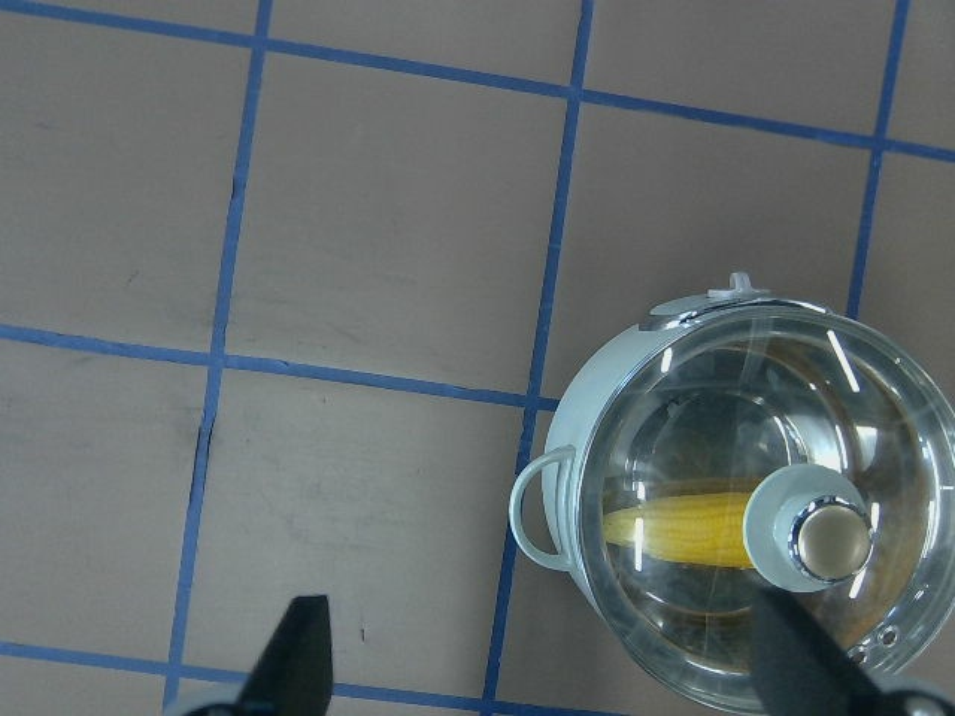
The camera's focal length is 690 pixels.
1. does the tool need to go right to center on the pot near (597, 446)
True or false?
true
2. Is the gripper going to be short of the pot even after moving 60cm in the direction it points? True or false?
false
